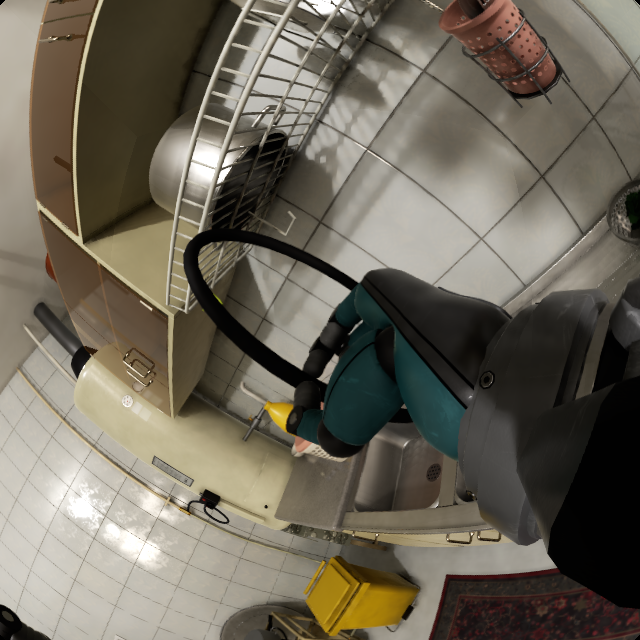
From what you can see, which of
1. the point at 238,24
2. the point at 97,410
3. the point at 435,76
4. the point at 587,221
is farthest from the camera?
the point at 97,410

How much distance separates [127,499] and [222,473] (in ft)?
2.703

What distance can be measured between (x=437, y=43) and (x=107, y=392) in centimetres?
172.1

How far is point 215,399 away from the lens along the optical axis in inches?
58.50

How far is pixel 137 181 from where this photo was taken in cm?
50.7

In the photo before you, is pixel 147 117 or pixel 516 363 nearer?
pixel 516 363

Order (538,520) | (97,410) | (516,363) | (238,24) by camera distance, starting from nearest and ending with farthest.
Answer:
(538,520), (516,363), (238,24), (97,410)

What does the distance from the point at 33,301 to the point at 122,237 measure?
1.542 metres

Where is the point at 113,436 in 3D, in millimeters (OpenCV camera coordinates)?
(-1101, 621, 1053)

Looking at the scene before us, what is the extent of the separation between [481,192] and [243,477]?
1449mm

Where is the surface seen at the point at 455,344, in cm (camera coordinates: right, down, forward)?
(3.4, 0.6, 6.2)

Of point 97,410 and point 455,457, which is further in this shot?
point 97,410

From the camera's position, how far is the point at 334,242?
0.609 metres

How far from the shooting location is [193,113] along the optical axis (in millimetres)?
296

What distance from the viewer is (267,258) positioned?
698mm

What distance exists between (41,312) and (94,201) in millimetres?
1556

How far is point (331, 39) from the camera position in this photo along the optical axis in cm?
30.5

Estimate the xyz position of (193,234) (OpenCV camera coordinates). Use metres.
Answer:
(-0.331, -0.224, 0.631)

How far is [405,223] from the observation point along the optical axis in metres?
0.526

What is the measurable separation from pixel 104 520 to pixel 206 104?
2.056m

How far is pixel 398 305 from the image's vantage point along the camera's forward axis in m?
0.092

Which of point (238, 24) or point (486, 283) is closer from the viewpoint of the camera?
point (238, 24)

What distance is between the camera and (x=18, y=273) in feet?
2.815
